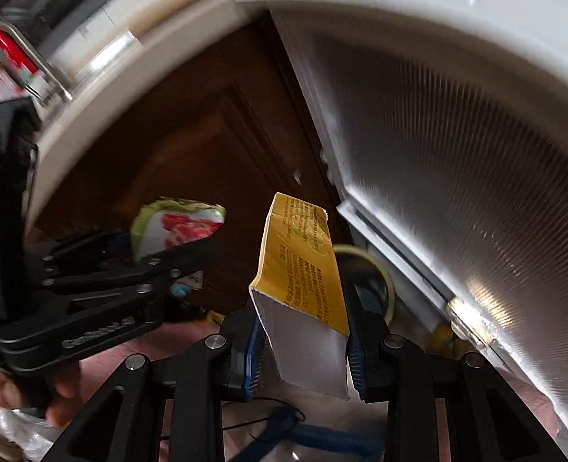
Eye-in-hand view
the point at (490, 45) ↔ the point at (183, 189) distance (millimeters) ... 341
the point at (416, 135) camera range (millimeters) ... 179
deeper object, the point at (490, 45) vs the point at (419, 175) ... point at (419, 175)
distance the point at (370, 393) to the point at (416, 135) (millimeters) ... 183
the point at (183, 189) distance to camera (millimeters) ... 332
